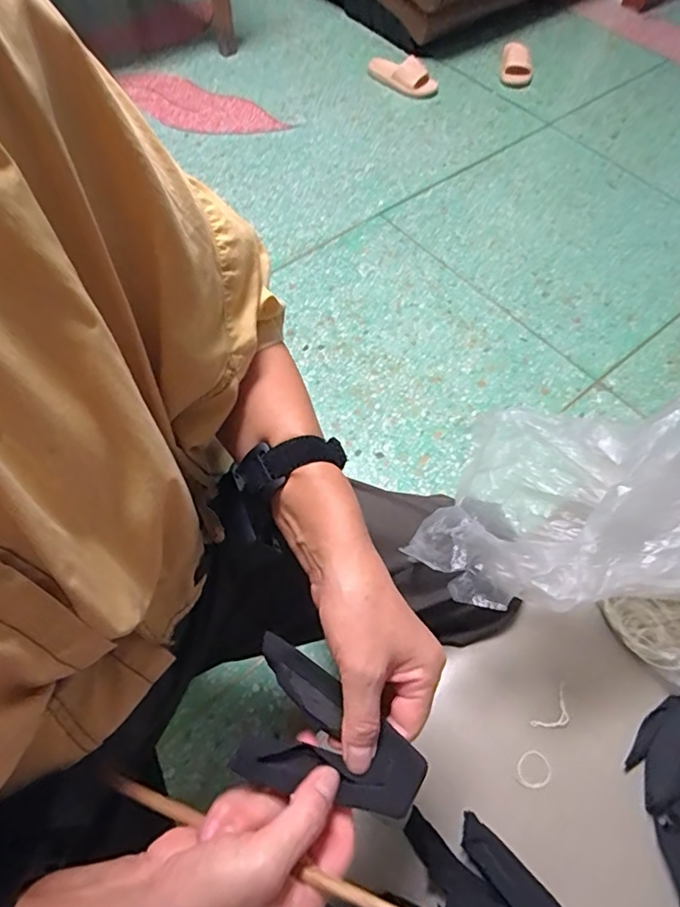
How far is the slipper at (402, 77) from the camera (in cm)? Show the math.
Opposite edges: (372, 58), (437, 91)
True size across the view: about 22.2 cm
Size in the image = sqrt((437 - 372)^2 + (91 - 58)^2) = 73 px
Focal length: about 530 px
Depth = focal length * true size / size in the image = 530 * 22.2 / 73 = 161.2 cm
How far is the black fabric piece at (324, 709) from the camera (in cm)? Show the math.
Opposite edges: (243, 742), (419, 790)
True size across the view: about 10.5 cm
Size in the image = sqrt((419 - 243)^2 + (790 - 742)^2) = 182 px
Depth = focal length * true size / size in the image = 530 * 10.5 / 182 = 30.6 cm
